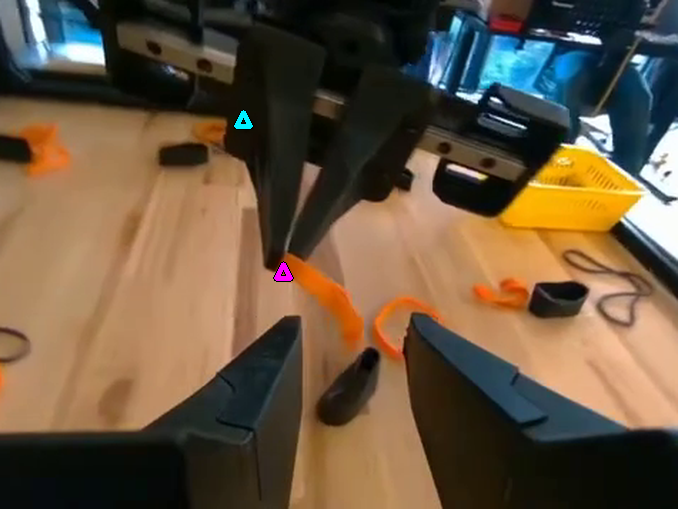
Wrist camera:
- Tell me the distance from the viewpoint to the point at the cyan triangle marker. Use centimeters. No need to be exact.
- 18 cm.
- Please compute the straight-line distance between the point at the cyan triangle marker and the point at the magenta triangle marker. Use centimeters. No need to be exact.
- 7 cm.
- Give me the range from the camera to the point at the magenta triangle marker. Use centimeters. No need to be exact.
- 14 cm.
